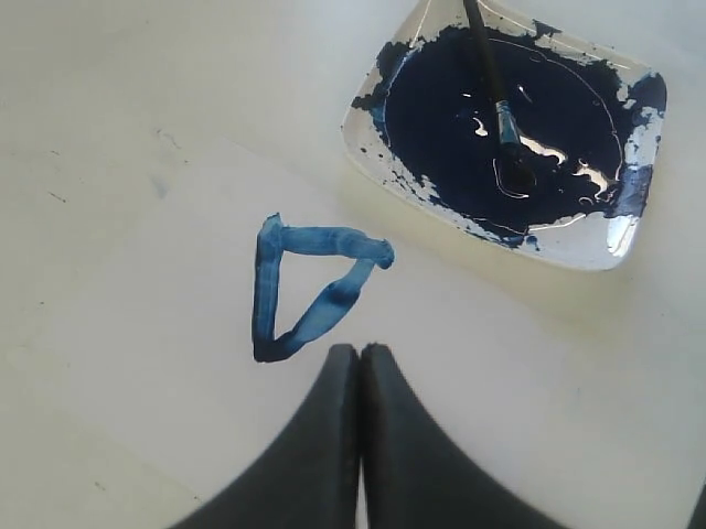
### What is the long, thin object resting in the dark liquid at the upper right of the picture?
It is a paintbrush.

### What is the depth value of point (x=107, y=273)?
14.3 in

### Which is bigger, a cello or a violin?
A cello

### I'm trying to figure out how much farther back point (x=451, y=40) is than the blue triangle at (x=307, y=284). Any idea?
4.5 in

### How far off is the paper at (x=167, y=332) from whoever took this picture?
13.7 in

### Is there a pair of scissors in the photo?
No, there are no scissors.

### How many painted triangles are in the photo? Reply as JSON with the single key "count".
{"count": 1}

